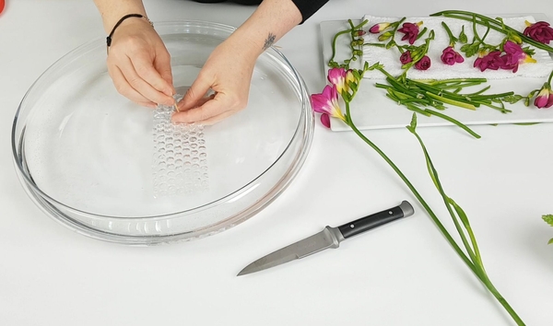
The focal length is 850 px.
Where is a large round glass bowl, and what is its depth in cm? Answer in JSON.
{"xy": [125, 159], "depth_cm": 108.9}
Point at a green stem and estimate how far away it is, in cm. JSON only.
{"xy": [412, 191], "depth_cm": 103.1}
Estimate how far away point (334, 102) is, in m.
1.091
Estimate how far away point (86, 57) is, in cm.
121.0
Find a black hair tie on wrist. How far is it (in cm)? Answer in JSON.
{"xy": [121, 21], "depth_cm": 110.3}
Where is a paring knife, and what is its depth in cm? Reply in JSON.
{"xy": [329, 238], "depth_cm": 99.7}
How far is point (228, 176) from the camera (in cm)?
106.5
